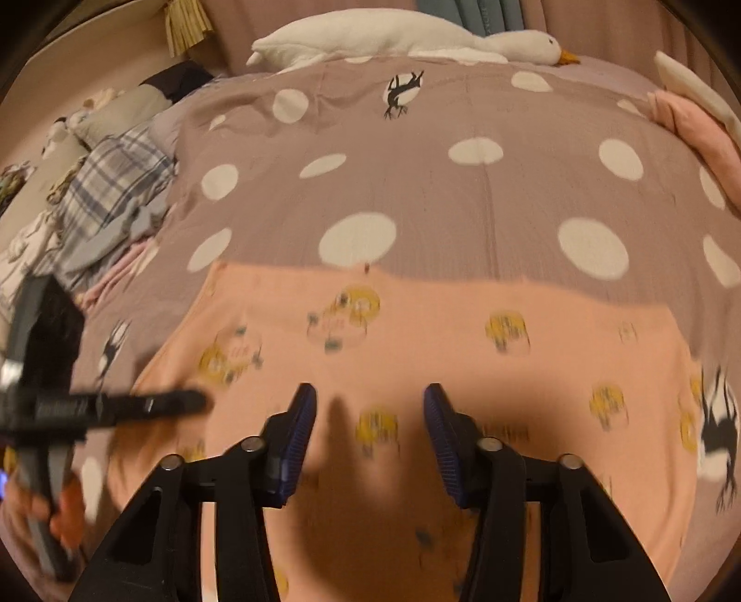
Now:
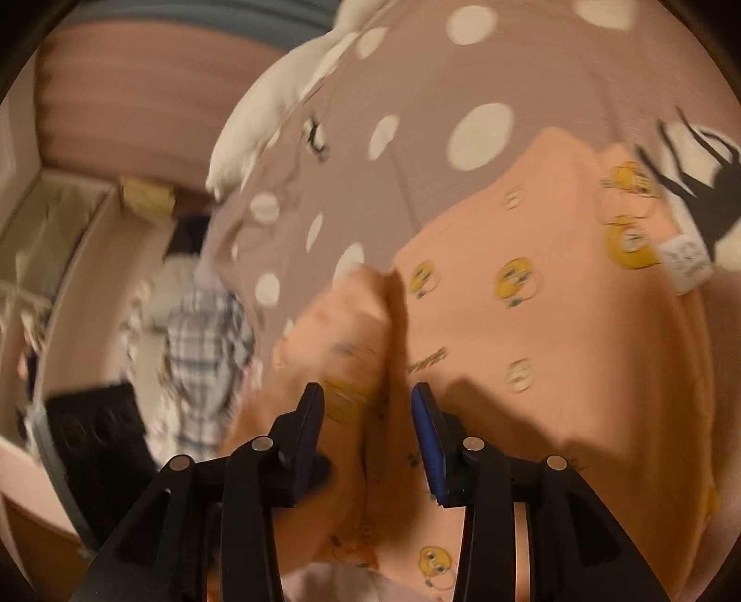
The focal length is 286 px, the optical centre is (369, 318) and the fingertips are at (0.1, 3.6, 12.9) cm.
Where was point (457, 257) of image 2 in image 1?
[557, 339]
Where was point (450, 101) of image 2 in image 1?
[573, 192]
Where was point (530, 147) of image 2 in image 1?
[649, 308]
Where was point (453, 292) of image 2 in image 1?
[546, 373]
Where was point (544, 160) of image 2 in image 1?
[657, 328]
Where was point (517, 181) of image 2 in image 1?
[631, 322]
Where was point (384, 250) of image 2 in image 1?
[430, 247]
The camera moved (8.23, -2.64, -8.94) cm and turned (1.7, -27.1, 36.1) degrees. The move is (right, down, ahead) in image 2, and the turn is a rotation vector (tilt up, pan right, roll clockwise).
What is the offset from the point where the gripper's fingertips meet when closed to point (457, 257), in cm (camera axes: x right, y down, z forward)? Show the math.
Match in image 1: (557, 339)
Lens distortion: too large to triangulate
Estimated depth ≈ 16.1 cm
Right of the camera ≈ 5.2 cm
Down from the camera ≈ -3.6 cm
Offset = (right, down, depth) - fingertips = (5.2, -3.6, 16.1) - (0.1, 3.6, 12.9) = (5.1, -7.2, 3.2) cm
Would the fingertips close on that exact spot? no
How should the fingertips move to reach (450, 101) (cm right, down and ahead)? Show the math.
Match in image 1: (573, 192)
Lens distortion: too large to triangulate
Estimated depth ≈ 20.9 cm
Right of the camera ≈ 7.8 cm
Down from the camera ≈ -21.0 cm
Offset = (right, down, depth) - fingertips = (7.8, -21.0, 20.9) - (0.1, 3.6, 12.9) = (7.7, -24.6, 8.0) cm
Would the fingertips close on that exact spot? no
